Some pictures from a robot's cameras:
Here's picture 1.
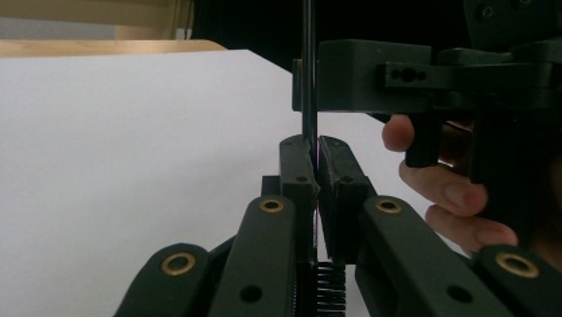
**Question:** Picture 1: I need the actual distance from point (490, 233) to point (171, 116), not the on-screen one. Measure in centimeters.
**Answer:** 28.5 centimeters

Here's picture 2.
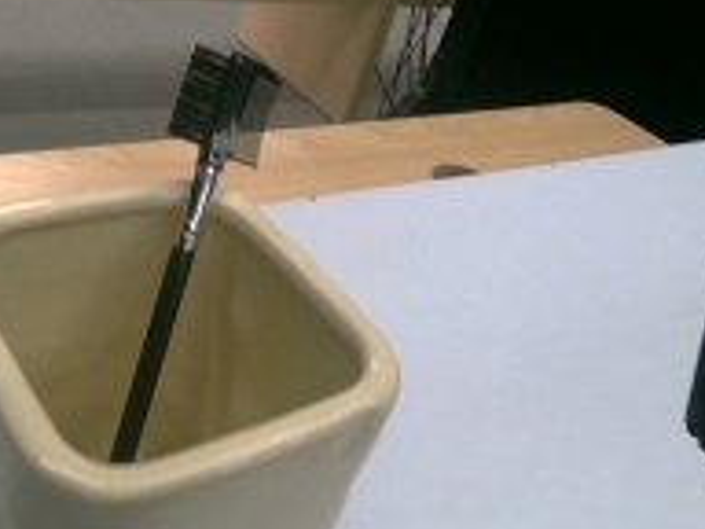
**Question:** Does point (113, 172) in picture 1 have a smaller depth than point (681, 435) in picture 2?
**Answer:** yep

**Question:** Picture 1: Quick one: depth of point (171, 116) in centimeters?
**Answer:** 30.7 centimeters

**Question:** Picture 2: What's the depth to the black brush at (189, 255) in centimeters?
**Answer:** 19.1 centimeters

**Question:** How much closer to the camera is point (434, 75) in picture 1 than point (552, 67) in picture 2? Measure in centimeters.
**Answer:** 140.7 centimeters

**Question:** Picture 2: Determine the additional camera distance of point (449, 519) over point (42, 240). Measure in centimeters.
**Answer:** 11.0 centimeters

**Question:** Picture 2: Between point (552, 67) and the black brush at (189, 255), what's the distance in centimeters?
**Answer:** 142.1 centimeters

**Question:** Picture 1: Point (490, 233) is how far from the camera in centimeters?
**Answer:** 13.3 centimeters

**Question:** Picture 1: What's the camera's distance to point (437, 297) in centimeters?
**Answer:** 4.8 centimeters

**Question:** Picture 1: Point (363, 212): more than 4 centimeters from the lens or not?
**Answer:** yep

